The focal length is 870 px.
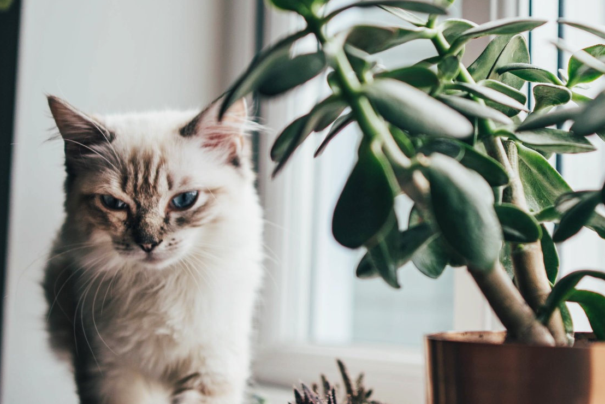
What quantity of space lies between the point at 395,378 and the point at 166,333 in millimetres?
345

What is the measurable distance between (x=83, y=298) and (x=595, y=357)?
625 millimetres

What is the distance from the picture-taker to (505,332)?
0.53 m

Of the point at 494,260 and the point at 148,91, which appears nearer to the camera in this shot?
the point at 494,260

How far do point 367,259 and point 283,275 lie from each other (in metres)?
0.94

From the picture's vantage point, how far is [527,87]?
2.75 feet

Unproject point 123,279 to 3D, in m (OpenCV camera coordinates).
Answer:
(-0.17, 0.08, 0.91)

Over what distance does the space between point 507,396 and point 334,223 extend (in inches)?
5.3

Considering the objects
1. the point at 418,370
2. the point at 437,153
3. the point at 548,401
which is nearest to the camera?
the point at 548,401

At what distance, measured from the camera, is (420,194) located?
48cm

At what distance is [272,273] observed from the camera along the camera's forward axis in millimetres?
1485

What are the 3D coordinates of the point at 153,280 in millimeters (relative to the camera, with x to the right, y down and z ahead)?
(-143, 76, 906)

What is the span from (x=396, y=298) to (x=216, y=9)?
1.39 metres

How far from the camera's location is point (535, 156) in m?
0.60

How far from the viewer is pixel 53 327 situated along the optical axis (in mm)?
1108

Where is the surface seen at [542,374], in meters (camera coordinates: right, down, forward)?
(0.12, 0.09, 0.44)

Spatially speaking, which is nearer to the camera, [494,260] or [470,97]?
[494,260]

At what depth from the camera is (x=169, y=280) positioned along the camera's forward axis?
0.90m

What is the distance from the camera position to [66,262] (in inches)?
39.1

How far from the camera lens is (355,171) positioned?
504mm

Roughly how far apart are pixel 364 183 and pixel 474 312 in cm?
46

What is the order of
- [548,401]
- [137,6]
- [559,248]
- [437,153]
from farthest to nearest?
[137,6] → [559,248] → [437,153] → [548,401]

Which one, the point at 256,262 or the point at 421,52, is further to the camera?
the point at 421,52
